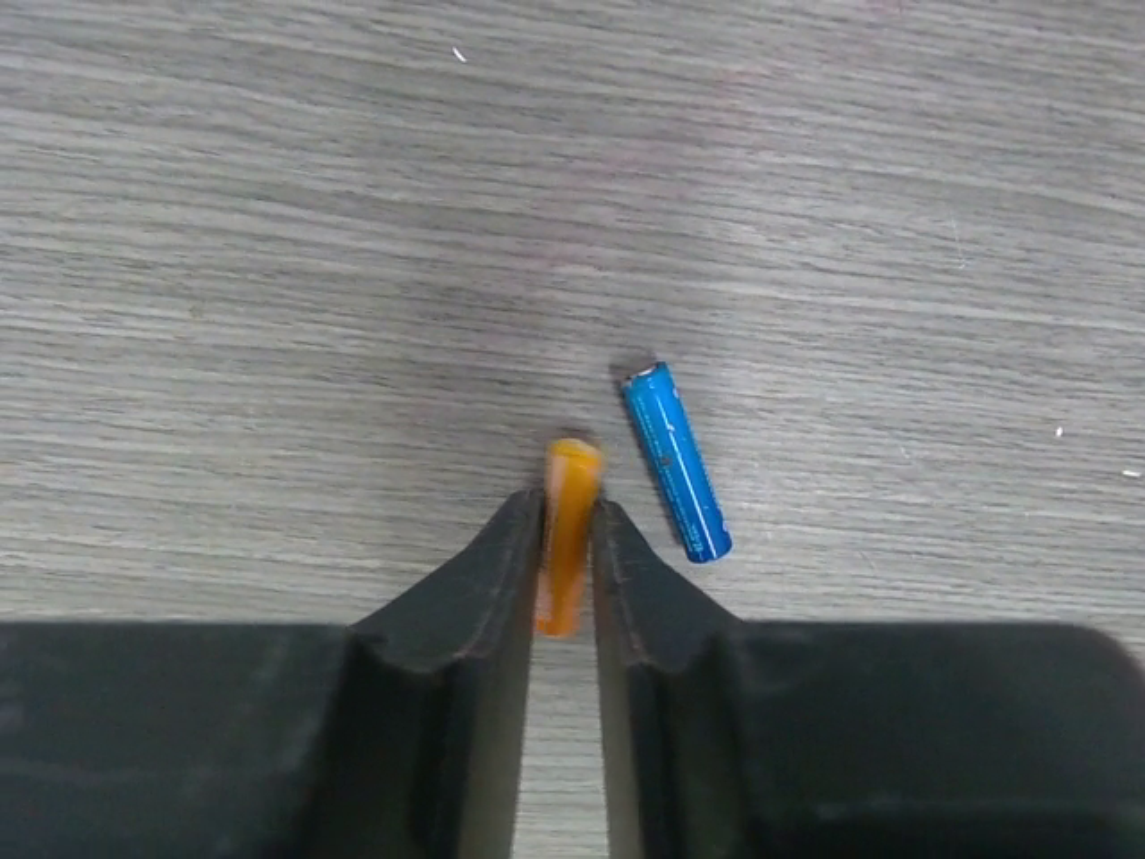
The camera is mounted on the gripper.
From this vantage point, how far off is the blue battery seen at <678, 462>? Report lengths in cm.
14.2

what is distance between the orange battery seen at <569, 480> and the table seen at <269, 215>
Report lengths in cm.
7.9

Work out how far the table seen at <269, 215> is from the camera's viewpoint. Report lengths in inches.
5.3

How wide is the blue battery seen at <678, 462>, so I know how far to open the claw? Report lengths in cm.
1.1

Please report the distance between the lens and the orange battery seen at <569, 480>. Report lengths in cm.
14.3

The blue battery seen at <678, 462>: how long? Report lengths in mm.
43

